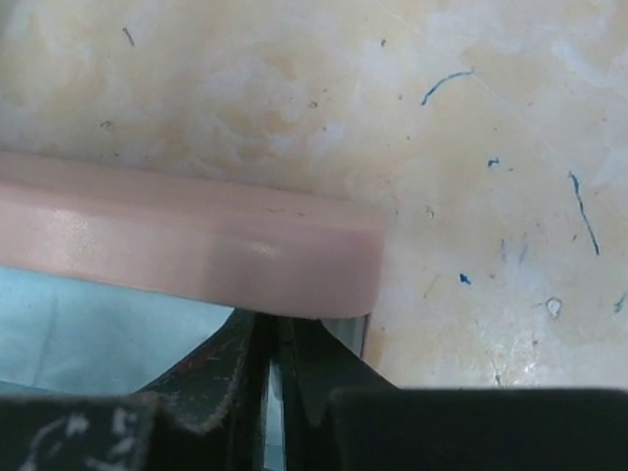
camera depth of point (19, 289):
0.175 meters
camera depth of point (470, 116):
0.166 meters
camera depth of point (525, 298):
0.162 meters
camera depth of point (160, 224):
0.088 meters
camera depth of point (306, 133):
0.171 meters
